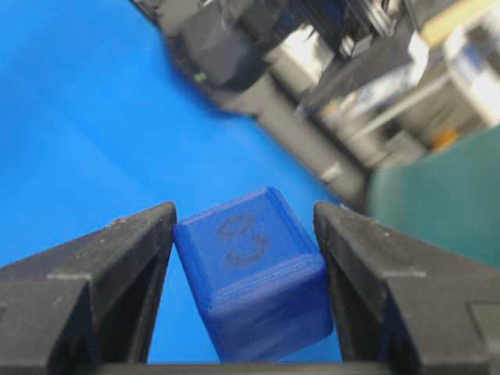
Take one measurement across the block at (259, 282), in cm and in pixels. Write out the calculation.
Actual size ≈ 4.7 cm
Endpoints: (229, 202), (287, 355)
Apparent size = √((287 − 229)² + (355 − 202)²) = 164 px
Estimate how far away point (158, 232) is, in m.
0.140
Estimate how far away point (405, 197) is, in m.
0.823
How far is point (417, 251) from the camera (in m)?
0.105
